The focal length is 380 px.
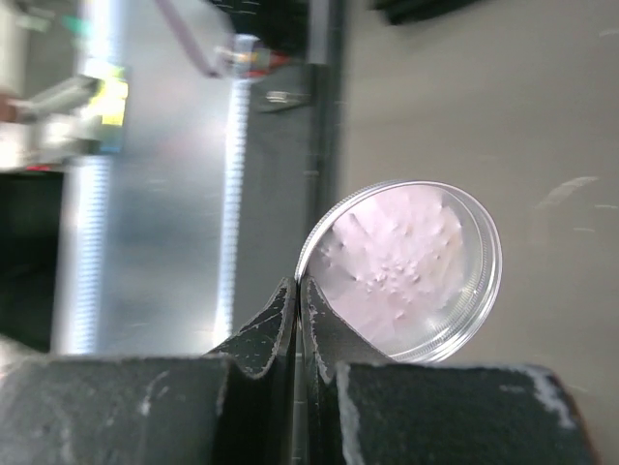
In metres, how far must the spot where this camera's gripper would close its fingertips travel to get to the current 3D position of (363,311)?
0.028

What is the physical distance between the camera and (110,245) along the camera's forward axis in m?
0.673

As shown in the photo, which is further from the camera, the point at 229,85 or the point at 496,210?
the point at 229,85

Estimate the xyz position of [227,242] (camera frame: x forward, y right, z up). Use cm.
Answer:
(49.5, -10.6, -0.9)

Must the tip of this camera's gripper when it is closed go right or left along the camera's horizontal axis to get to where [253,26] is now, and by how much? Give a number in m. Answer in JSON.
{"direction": "left", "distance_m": 0.055}

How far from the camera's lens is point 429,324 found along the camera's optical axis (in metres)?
0.162

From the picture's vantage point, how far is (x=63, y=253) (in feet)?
3.020

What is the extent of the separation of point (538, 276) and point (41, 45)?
11.826ft

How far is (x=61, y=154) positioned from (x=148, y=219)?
35.3cm

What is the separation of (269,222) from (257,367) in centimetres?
39.1

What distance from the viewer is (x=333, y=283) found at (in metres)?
0.149

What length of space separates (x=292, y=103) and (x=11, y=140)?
0.761 m

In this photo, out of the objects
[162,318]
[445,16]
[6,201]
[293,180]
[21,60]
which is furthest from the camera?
[21,60]

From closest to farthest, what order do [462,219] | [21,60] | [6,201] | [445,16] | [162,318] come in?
[462,219] < [445,16] < [162,318] < [6,201] < [21,60]

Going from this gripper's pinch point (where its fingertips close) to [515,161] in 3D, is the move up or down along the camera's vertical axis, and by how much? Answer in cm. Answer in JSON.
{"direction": "up", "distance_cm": 8.1}

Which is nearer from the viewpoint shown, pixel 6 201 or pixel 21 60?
pixel 6 201

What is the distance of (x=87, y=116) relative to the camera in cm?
74.6

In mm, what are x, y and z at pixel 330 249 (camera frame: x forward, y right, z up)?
(144, 8, -5)

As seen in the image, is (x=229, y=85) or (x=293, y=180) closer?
(x=293, y=180)

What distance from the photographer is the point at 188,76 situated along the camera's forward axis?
1.883 ft

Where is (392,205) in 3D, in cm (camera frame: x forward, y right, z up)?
(14.3, 3.1, 1.1)

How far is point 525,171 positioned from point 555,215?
0.042 meters

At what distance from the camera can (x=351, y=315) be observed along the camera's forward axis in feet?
0.507

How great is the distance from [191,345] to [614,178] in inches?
19.77

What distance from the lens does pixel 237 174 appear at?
493 millimetres

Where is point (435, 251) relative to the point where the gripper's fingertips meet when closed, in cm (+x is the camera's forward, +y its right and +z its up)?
(0.3, 5.4, 1.4)

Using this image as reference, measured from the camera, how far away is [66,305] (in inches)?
29.27
